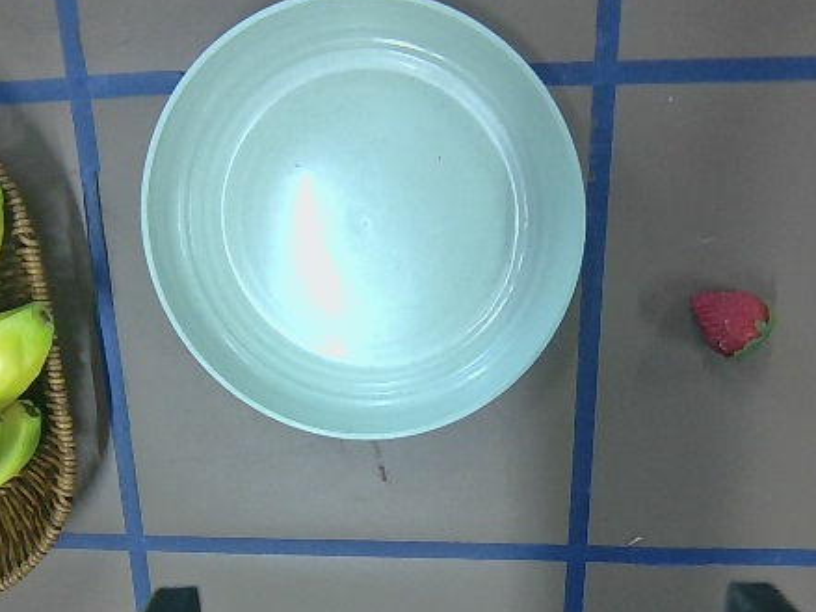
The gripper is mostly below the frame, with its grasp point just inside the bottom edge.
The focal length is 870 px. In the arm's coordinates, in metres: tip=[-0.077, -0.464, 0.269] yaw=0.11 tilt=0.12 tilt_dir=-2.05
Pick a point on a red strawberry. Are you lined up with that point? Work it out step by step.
Red strawberry: at (733, 319)
Spot straight below the gripper: (474, 302)
Gap right in the picture: about 0.114 m
Gap up in the picture: about -0.004 m
Picture right, in the arm's axes = (cos(yaw), sin(yaw)) = (cos(0.11), sin(0.11)) = (0.994, 0.110)
Picture up, in the arm's axes = (-sin(yaw), cos(yaw)) = (-0.110, 0.994)
Move = gap right * picture right + gap up * picture up = 0.114 * (0.994, 0.110) + (-0.004) * (-0.110, 0.994) = (0.114, 0.009) m
Goal = tip + move = (-0.077, -0.464) + (0.114, 0.009) = (0.037, -0.455) m
Distance to move = sqrt(0.114^2 + 0.009^2) = 0.114 m
Lined up (within 0.02 m)? 0.114 >= 0.02, so no
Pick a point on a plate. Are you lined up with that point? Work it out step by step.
Plate: at (361, 185)
Spot straight below the gripper: (474, 302)
Gap right in the picture: about -0.052 m
Gap up in the picture: about 0.054 m
Picture right, in the arm's axes = (cos(yaw), sin(yaw)) = (cos(0.11), sin(0.11)) = (0.994, 0.110)
Picture up, in the arm's axes = (-sin(yaw), cos(yaw)) = (-0.110, 0.994)
Move = gap right * picture right + gap up * picture up = -0.052 * (0.994, 0.110) + 0.054 * (-0.110, 0.994) = (-0.058, 0.048) m
Goal = tip + move = (-0.077, -0.464) + (-0.058, 0.048) = (-0.135, -0.416) m
Distance to move = sqrt((-0.058)^2 + 0.048^2) = 0.075 m
Lined up (within 0.02 m)? 0.075 >= 0.02, so no
